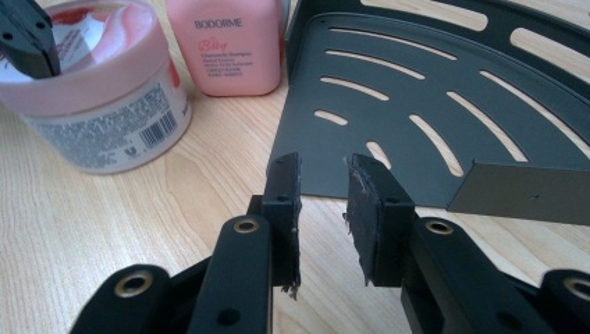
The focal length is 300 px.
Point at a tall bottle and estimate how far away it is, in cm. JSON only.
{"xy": [226, 29], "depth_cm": 18.6}
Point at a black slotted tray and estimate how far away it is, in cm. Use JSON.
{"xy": [535, 189], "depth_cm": 13.6}
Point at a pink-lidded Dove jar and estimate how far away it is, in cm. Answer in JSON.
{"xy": [107, 110], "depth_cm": 15.8}
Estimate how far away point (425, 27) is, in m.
0.279
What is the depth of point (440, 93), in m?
0.220
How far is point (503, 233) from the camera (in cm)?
15.1
